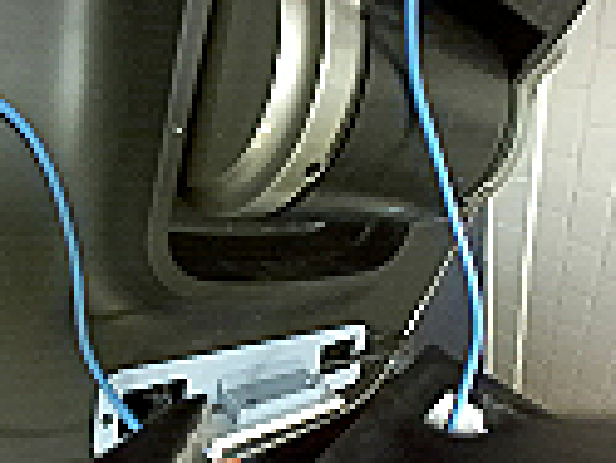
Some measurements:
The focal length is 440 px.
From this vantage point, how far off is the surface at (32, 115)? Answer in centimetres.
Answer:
16.8
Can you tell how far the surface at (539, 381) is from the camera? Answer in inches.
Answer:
59.8
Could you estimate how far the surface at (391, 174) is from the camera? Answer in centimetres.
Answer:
19.8
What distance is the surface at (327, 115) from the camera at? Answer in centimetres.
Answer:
15.7
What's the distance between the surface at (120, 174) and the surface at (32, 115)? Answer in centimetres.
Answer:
4.1
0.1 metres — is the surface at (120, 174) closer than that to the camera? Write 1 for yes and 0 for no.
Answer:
0
